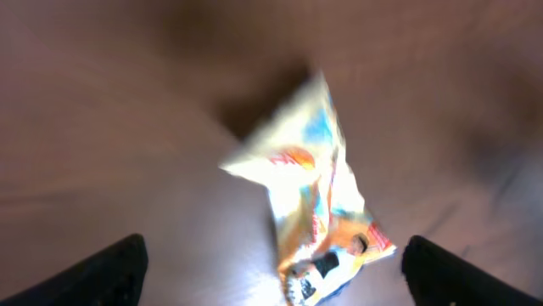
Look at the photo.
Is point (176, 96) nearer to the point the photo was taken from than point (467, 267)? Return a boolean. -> False
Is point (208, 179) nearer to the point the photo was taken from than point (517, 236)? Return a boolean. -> True
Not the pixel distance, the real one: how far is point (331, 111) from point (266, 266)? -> 174 mm
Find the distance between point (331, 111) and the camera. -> 285 mm
